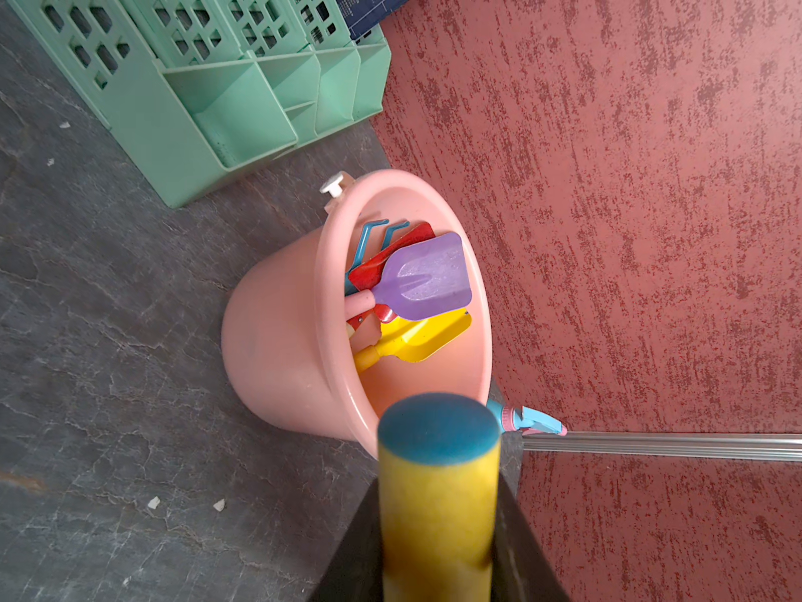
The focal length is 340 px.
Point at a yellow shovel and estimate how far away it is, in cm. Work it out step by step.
Location: (412, 341)
Endpoints: (367, 346), (466, 329)
Size in pixels = √((466 - 367)² + (346 - 329)²) = 100 px
Real size ≈ 10.2 cm
Distance = focal length · real size / size in pixels = 340 · 10.2 / 100 = 34.7 cm
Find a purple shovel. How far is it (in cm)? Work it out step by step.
Location: (425, 287)
Endpoints: (394, 252), (415, 320)
Size in pixels = √((415 - 394)² + (320 - 252)²) = 71 px
Real size ≈ 6.6 cm
Distance = focal length · real size / size in pixels = 340 · 6.6 / 71 = 31.6 cm
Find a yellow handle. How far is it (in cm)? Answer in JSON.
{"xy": [365, 358], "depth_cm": 32.9}
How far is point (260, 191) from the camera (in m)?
0.360
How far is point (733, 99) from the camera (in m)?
0.406
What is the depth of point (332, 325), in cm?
17.9
